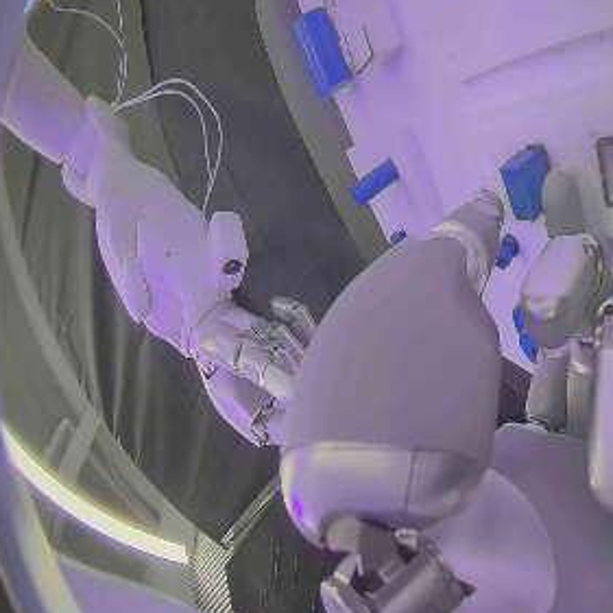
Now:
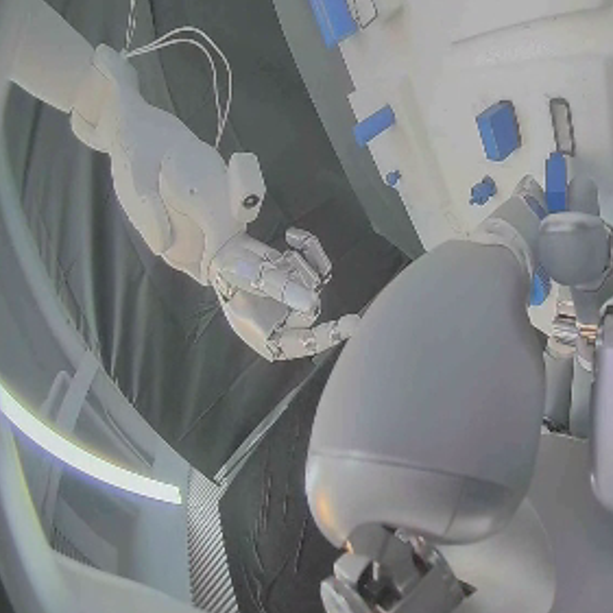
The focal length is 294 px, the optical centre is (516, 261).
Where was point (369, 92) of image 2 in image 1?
[369, 146]
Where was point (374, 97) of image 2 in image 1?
[374, 150]
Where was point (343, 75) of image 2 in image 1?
[340, 128]
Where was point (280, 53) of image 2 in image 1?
[278, 111]
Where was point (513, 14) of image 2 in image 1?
[548, 33]
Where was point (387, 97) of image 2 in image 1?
[388, 149]
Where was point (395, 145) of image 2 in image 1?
[400, 202]
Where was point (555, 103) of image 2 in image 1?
[604, 144]
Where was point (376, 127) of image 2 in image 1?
[377, 184]
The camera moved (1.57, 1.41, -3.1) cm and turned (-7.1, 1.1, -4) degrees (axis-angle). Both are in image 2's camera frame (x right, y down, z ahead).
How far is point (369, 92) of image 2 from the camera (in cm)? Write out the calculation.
In image 1: (369, 146)
Lens distortion: too large to triangulate
Depth by eye ≈ 26.2 cm
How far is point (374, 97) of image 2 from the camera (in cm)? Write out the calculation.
In image 1: (374, 150)
Lens distortion: too large to triangulate
Depth by eye ≈ 25.9 cm
